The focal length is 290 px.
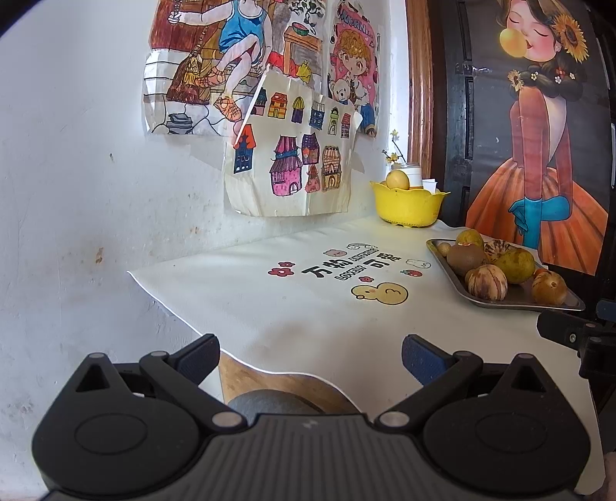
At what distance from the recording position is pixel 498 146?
782 millimetres

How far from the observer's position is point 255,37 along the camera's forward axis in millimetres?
354

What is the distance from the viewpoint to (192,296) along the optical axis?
276 millimetres

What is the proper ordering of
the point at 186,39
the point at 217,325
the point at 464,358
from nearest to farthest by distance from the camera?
the point at 464,358 < the point at 217,325 < the point at 186,39

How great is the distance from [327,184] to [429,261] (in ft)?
0.929

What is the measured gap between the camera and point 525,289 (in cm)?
32.4

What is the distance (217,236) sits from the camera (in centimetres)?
42.6

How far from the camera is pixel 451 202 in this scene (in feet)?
3.096

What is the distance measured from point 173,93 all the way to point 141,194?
14.2 cm

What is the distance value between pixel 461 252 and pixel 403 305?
0.148 metres

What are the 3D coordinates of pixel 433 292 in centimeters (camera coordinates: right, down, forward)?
(14.8, 3.0, 31.9)

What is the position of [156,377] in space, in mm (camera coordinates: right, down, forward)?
(-47, 33, 73)

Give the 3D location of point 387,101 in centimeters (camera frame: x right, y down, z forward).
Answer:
(23.6, -50.6, 74.7)

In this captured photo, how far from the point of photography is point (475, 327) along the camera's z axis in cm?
24.1

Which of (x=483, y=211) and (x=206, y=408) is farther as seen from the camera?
(x=483, y=211)

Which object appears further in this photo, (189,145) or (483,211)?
(483,211)

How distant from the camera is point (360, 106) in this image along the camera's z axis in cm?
64.7

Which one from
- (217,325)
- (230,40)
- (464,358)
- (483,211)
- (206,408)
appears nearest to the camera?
(206,408)

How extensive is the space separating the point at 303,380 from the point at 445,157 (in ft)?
3.292

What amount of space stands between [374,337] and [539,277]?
0.240 meters

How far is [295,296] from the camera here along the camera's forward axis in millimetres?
292

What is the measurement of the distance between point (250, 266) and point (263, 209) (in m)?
0.135

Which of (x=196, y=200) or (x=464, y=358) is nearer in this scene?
(x=464, y=358)
